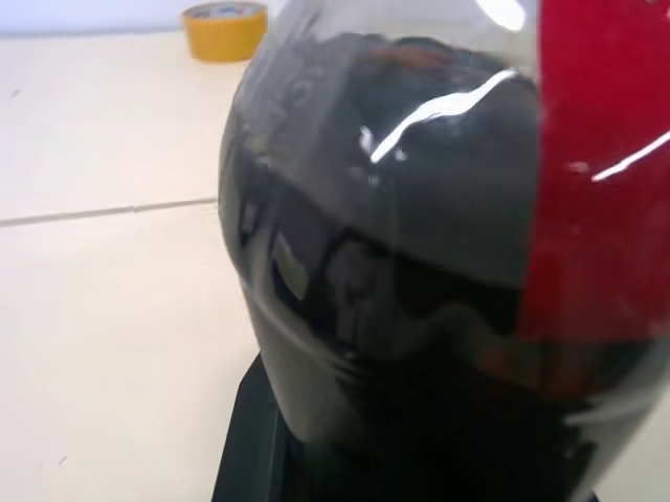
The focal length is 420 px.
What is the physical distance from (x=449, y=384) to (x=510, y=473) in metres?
0.023

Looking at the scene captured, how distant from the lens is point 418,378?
0.278ft

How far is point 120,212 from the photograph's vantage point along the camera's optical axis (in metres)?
0.229

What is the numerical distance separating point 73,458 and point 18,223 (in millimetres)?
153

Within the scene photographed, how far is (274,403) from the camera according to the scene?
72mm

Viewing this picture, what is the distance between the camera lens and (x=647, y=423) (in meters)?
0.126

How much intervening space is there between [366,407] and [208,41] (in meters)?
0.425

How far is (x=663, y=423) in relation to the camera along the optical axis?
0.128 metres

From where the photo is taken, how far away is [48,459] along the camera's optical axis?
0.422 feet

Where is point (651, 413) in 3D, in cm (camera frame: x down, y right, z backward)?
(5.0, 9.9, -12.7)

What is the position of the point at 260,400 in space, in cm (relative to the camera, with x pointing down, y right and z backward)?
(2.6, -1.3, -7.2)

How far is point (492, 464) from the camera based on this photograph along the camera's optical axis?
8.4 centimetres

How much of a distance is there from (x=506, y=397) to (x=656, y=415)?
0.077 meters

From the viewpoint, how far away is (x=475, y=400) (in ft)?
0.280

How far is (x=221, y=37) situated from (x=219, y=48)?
11 millimetres

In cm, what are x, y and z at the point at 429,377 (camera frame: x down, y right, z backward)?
(2.6, 2.0, -8.5)

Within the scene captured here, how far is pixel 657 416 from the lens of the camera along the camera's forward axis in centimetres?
12.7
